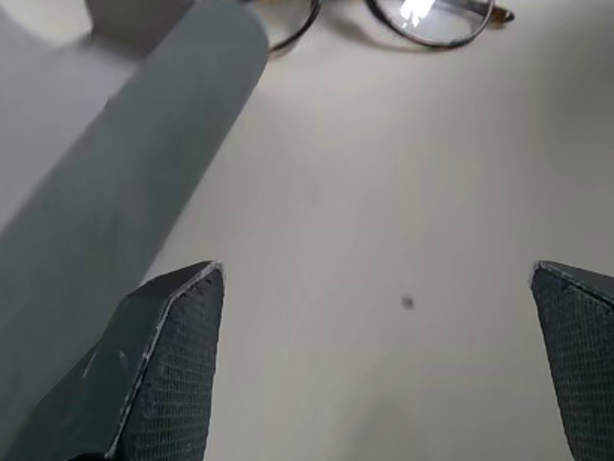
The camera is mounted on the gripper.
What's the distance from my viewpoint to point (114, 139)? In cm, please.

13.3

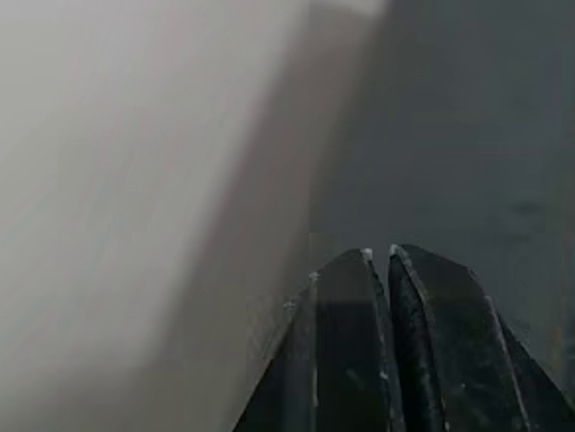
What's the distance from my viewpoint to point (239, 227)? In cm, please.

15.3

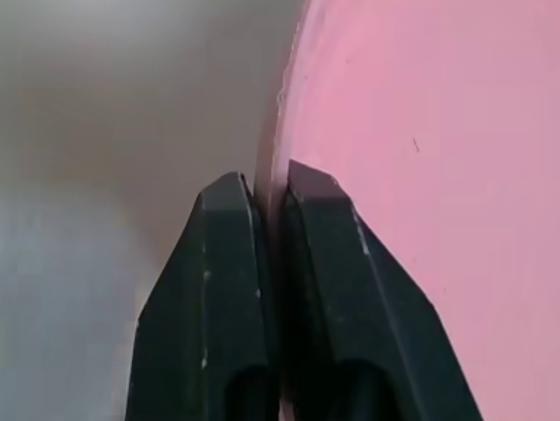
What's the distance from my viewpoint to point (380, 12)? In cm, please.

13.5

